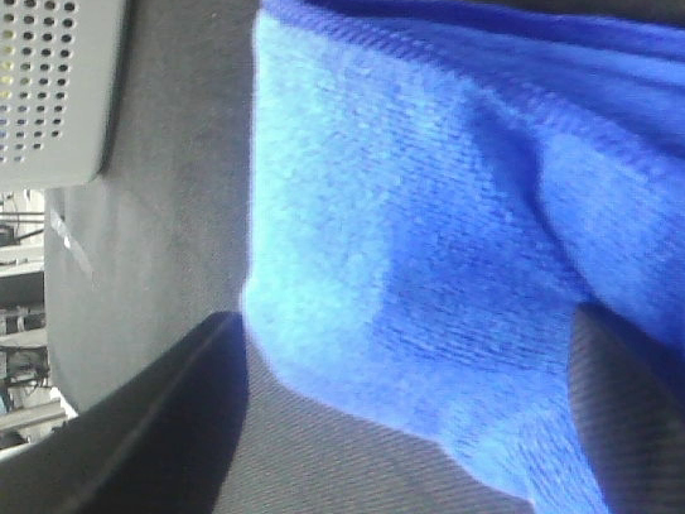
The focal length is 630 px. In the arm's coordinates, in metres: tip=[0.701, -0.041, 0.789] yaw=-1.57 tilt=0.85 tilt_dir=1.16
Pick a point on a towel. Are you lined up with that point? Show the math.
Towel: pixel (418, 224)
Going straight down, the gripper lands at: (458, 336)
Gap right in the image ≈ -0.007 m
Gap up in the image ≈ 0.023 m
Image right, in the arm's axes = (cos(yaw), sin(yaw)) = (cos(-1.57), sin(-1.57)) = (0.001, -1.000)
Image up, in the arm's axes = (-sin(yaw), cos(yaw)) = (1.000, 0.001)
Move = gap right × image right + gap up × image up = -0.007 × (0.001, -1.000) + 0.023 × (1.000, 0.001) = (0.023, 0.007) m
Target = tip + move = (0.701, -0.041) + (0.023, 0.007) = (0.724, -0.034) m
Length of the move = √(0.023² + 0.007²) = 0.024 m
Lined up (within 0.02 m)? 0.024 ≥ 0.02, so no
